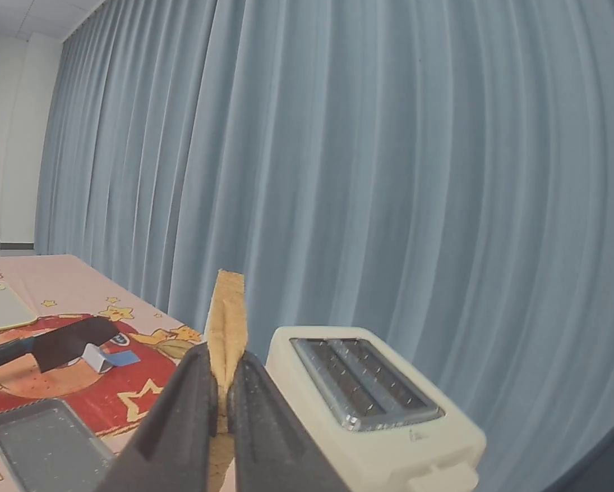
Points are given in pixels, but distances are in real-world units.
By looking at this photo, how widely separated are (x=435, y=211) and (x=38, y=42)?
457.6 cm

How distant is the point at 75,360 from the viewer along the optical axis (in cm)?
36.8

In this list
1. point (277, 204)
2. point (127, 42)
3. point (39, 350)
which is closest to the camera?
point (39, 350)

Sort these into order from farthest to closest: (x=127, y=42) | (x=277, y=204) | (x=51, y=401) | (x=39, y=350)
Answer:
(x=127, y=42) > (x=277, y=204) > (x=39, y=350) > (x=51, y=401)

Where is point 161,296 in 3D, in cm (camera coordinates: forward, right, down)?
(131.4, -69.9, 26.7)

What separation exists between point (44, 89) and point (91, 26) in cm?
123.2

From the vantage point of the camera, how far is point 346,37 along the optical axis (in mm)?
876

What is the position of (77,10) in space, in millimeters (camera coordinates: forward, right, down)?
(1810, -2318, -2513)

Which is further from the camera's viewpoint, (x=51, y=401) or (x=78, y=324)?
(x=78, y=324)

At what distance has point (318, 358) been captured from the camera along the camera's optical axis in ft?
0.96

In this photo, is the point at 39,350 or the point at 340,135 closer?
the point at 39,350

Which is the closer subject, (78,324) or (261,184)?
(78,324)

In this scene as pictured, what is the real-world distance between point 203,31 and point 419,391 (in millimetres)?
1571

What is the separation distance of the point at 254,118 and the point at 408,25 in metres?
0.66

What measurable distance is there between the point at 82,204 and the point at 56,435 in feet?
7.41

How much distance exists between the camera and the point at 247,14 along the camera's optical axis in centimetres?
100.8

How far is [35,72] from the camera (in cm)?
216.3

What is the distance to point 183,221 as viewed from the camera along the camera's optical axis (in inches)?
47.25

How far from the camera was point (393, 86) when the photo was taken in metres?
0.81

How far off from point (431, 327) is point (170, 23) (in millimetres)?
1936

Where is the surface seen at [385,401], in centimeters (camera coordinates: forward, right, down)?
(23.6, 6.9, 12.8)

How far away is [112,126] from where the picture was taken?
5.213ft

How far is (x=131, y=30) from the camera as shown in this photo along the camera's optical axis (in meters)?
1.49
